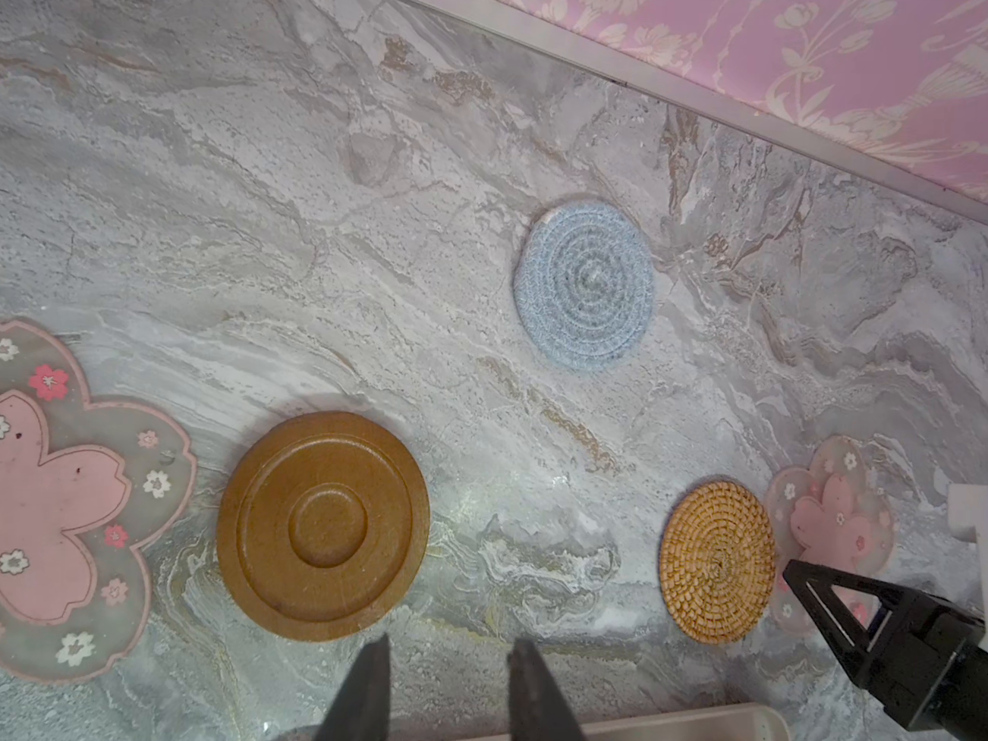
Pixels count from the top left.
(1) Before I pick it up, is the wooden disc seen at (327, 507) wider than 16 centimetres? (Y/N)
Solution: N
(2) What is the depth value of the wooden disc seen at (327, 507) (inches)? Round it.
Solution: Maybe 11 inches.
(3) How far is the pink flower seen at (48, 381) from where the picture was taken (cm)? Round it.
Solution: Roughly 23 centimetres.
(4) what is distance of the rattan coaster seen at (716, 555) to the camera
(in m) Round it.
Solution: I'd estimate 0.37 metres.
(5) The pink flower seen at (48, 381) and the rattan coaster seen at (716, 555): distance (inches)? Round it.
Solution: Around 16 inches, point to point.
